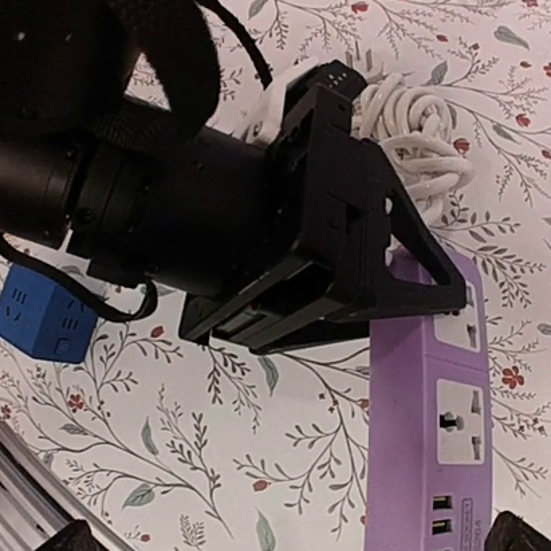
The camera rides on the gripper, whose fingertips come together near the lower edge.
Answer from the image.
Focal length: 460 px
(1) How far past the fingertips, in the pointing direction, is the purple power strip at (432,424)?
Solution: The forward distance from the fingertips along the approach axis to the purple power strip at (432,424) is 67 mm.
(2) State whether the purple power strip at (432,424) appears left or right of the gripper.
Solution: Relative to the gripper, the purple power strip at (432,424) is on the right.
